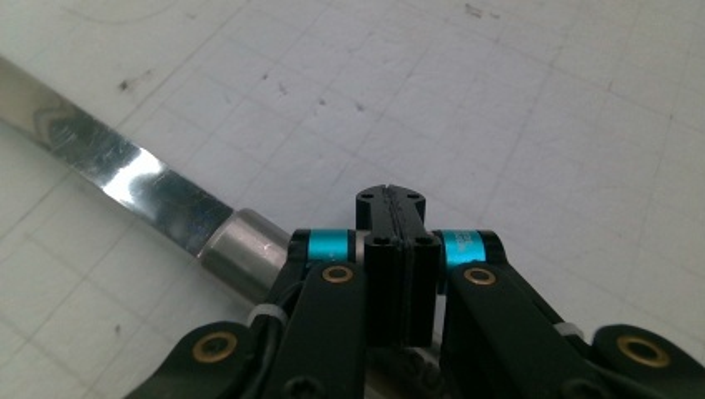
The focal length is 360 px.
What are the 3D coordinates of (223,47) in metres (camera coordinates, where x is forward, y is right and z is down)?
(0.146, -0.052, -0.062)

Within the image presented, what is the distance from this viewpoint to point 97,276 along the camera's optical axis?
0.107m

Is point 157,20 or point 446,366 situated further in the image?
point 157,20

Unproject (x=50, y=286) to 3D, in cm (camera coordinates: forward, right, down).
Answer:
(10.6, -8.9, 2.6)

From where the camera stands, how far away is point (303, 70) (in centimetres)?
14.2

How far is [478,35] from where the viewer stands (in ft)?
0.501

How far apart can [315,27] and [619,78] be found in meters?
0.127

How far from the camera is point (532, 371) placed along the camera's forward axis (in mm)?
47

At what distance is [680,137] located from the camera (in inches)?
5.31

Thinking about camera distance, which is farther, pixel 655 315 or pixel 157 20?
pixel 157 20

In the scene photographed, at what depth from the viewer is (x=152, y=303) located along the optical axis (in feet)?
0.344

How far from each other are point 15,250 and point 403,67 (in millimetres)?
145

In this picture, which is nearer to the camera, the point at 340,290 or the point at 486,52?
the point at 340,290

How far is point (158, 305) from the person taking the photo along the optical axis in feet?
0.344

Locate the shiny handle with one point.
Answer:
[132, 172]

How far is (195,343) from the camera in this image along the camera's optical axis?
52 mm

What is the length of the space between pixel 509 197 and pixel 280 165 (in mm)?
79

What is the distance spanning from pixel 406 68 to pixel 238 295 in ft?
0.349
